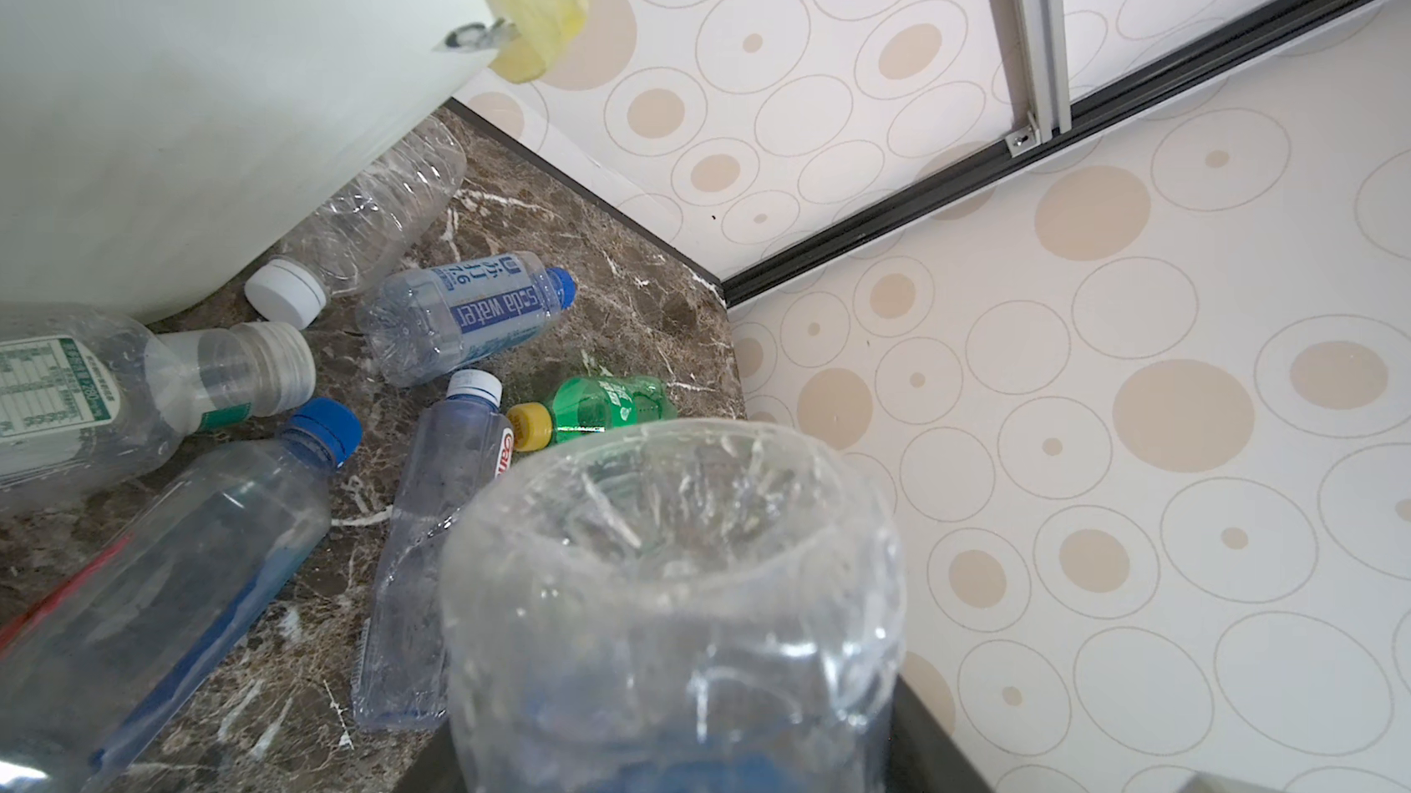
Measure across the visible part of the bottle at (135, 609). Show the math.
Real span ≈ 5.3 cm
Edges: (92, 559), (199, 683)
Apparent span = √((199 - 92)² + (683 - 559)²) = 164 px
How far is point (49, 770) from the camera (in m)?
0.162
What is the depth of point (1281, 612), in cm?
48.7
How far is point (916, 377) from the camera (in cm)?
69.9
